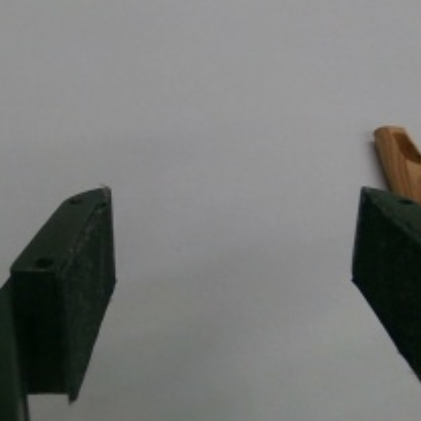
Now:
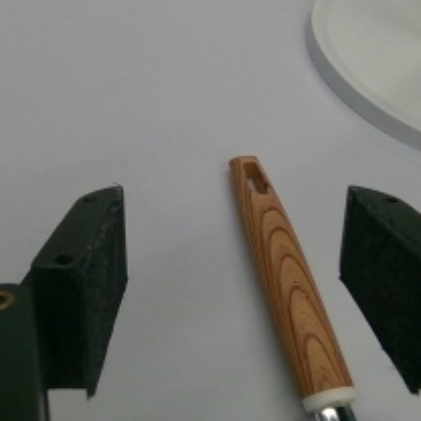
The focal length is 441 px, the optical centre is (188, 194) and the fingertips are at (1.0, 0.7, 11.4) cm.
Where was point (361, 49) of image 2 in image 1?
out of view
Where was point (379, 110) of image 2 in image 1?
out of view
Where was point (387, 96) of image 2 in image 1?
out of view
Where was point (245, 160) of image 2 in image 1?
[394, 131]
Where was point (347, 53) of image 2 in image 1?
out of view
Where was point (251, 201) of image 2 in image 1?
[408, 170]
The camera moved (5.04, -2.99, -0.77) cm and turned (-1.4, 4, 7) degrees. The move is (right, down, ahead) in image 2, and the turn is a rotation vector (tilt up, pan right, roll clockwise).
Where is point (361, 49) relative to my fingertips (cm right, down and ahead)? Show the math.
In image 1: out of view, so can't triangulate
Depth by eye: about 30.2 cm
Right of the camera = (x - centre x) * depth / focal length = (361 - 188) * 30.2 / 441 = 11.8 cm
Down from the camera = (y - centre y) * depth / focal length = (49 - 194) * 30.2 / 441 = -9.9 cm
Offset = (right, down, depth) - fingertips = (11.8, -9.9, 30.2) - (1.0, 0.7, 11.4) = (10.8, -10.6, 18.8) cm
Is that point where the fingertips would close? no
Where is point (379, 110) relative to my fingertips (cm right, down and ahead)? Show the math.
In image 1: out of view, so can't triangulate
Depth by eye: about 26.5 cm
Right of the camera = (x - centre x) * depth / focal length = (379 - 188) * 26.5 / 441 = 11.5 cm
Down from the camera = (y - centre y) * depth / focal length = (110 - 194) * 26.5 / 441 = -5.0 cm
Offset = (right, down, depth) - fingertips = (11.5, -5.0, 26.5) - (1.0, 0.7, 11.4) = (10.5, -5.7, 15.1) cm
Is that point where the fingertips would close? no
